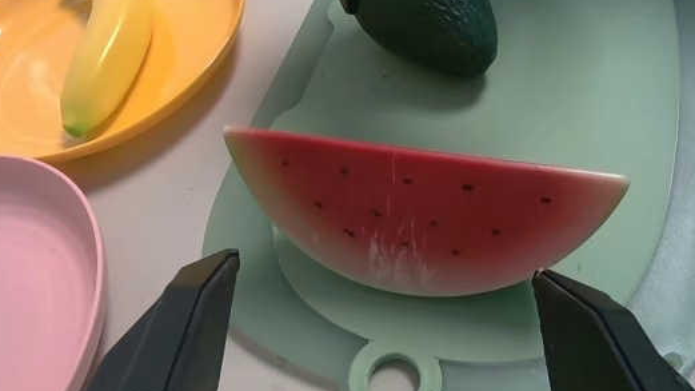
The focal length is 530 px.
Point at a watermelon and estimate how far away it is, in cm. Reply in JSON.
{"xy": [403, 220], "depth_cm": 18.0}
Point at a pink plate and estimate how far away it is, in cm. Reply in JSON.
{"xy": [10, 247], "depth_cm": 26.9}
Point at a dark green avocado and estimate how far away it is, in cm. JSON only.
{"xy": [424, 7], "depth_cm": 25.0}
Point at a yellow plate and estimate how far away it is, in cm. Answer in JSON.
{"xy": [0, 78], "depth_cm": 34.5}
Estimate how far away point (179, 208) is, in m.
0.268
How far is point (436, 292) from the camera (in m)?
0.197
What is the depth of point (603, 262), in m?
0.206
